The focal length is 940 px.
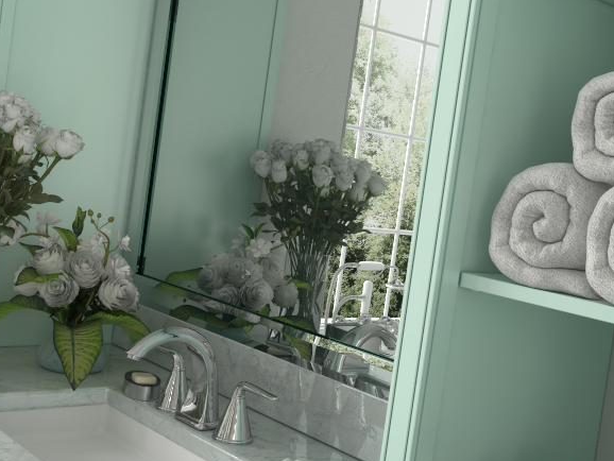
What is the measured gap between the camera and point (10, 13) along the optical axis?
2.29 metres

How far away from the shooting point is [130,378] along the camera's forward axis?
2.13m

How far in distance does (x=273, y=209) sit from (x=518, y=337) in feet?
3.02

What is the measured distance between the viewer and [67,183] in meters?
2.45

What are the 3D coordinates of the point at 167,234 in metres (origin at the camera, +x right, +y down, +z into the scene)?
(-0.36, 0.01, 2.45)

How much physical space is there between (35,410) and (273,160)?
75 cm

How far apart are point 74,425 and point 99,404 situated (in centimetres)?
7

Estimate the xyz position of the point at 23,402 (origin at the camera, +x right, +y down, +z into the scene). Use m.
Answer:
(-0.60, 0.37, 2.03)

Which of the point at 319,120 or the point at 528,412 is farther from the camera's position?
the point at 319,120

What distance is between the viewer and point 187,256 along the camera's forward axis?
2.38 metres

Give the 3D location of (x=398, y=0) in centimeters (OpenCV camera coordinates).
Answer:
(18, -46, 186)

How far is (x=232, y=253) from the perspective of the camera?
223 centimetres

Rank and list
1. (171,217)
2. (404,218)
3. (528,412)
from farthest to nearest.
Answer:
(171,217) → (404,218) → (528,412)

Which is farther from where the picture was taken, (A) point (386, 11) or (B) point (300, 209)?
(B) point (300, 209)

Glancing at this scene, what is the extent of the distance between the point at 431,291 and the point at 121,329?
5.08 feet

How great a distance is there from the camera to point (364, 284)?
1890 mm

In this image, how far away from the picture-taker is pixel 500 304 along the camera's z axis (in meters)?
1.27

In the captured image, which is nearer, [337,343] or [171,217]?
[337,343]

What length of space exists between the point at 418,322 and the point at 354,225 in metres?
0.74

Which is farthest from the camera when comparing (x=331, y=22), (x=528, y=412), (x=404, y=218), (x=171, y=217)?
(x=171, y=217)

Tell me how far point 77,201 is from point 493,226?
5.13 ft

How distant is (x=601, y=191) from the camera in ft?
3.60

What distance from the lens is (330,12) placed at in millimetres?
2017
